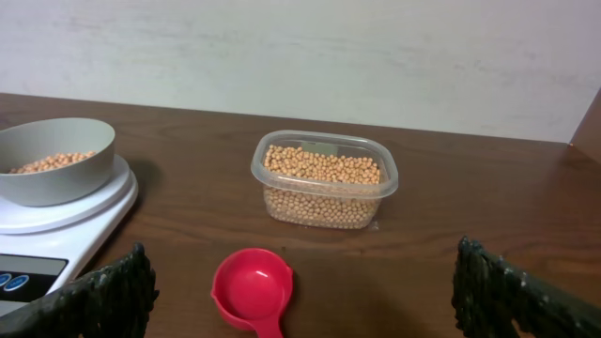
Q: Camera view: the scale at <53, 236> left or right of the gripper?
A: left
Q: Need depth of the scale at <53, 236> from the camera. I need it in centimetres.
A: 28.1cm
Q: By how much should the gripper move forward to bring its tips level with the scoop at <251, 291>? I need it in centimetres.
A: 12.1cm
Q: How should the TCP move vertically in its camera image, up or down, to point straight at the scoop at <251, 291>?
A: down
Q: How far do the arm's fingertips sit from the bowl at <34, 140>? I need it in centimetres.
A: 37.8cm
Q: Could you tell me how far to the left or right the scoop at <251, 291> is from the fingers? I need it in centimetres.
A: 4.0cm left
